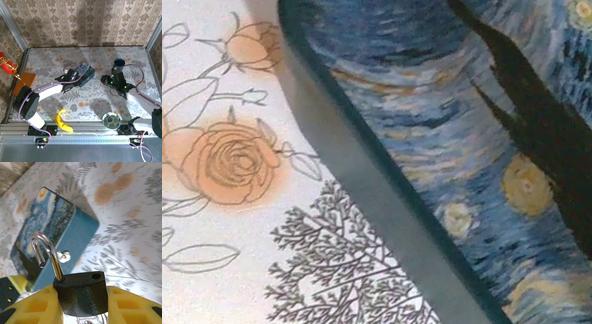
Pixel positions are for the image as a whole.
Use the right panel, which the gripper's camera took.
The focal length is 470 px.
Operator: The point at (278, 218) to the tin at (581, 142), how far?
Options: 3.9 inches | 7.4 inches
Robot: 3.9 inches
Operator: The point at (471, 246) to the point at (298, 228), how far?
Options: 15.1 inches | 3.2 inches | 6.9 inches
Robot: 3.2 inches
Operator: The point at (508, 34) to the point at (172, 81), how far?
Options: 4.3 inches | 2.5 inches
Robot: 4.3 inches
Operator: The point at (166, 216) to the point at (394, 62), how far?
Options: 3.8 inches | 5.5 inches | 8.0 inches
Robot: 3.8 inches
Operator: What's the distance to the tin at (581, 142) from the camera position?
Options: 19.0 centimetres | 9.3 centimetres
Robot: 9.3 centimetres
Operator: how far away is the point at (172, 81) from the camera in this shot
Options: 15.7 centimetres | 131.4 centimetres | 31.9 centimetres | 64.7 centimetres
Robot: 15.7 centimetres
